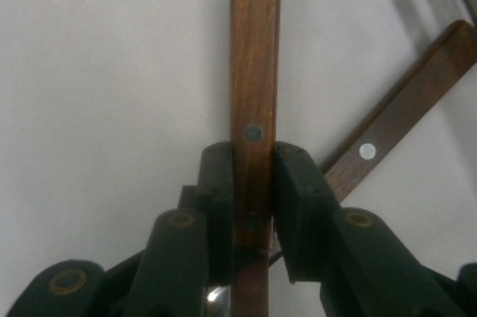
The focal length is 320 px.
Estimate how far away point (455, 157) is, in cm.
12.4
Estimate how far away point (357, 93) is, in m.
0.12
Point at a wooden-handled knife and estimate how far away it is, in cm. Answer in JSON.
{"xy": [254, 81], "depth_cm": 8.6}
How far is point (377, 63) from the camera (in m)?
0.12
